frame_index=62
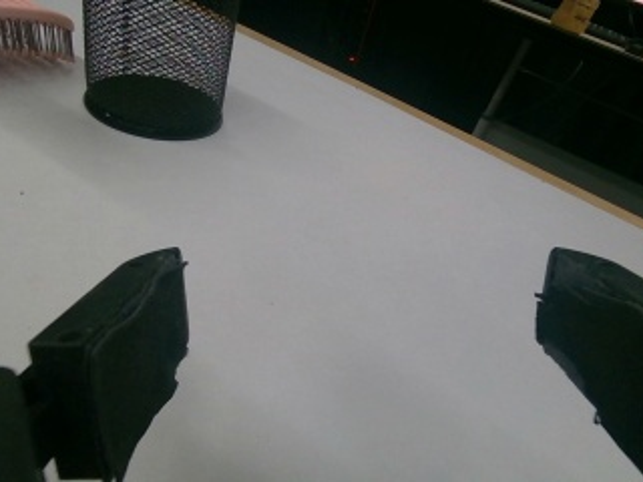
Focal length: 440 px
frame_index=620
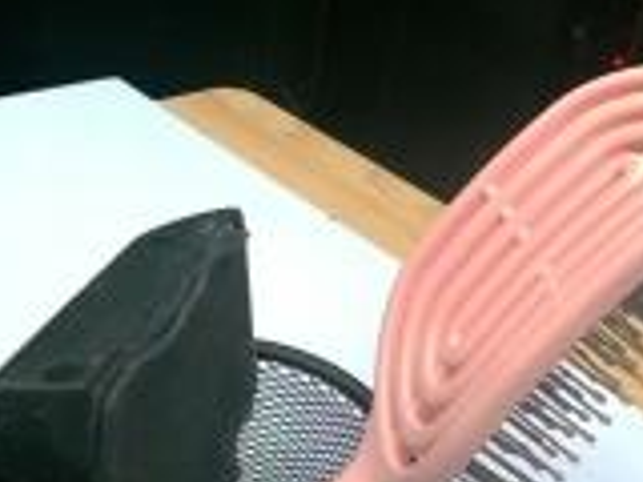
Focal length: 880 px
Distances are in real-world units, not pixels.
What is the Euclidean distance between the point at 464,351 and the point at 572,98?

The distance is about 6.8 centimetres.

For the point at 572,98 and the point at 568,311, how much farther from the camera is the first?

Just about 5.0 centimetres.

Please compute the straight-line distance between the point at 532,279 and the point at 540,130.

approx 4.8 centimetres

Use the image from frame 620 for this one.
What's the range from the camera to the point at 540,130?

20.6 centimetres, roughly.

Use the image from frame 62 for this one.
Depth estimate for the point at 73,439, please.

Roughly 6.2 centimetres from the viewpoint.

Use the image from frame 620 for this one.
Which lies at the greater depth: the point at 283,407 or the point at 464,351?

The point at 283,407 is farther.

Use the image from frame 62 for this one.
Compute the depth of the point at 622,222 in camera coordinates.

Around 37.0 centimetres.

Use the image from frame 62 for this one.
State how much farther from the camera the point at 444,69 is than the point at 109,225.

It's 140.4 centimetres farther away.

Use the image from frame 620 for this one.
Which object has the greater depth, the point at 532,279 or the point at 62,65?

The point at 62,65 is the more distant one.

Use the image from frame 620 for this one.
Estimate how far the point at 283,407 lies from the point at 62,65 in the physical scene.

About 121.8 centimetres, straight-line.

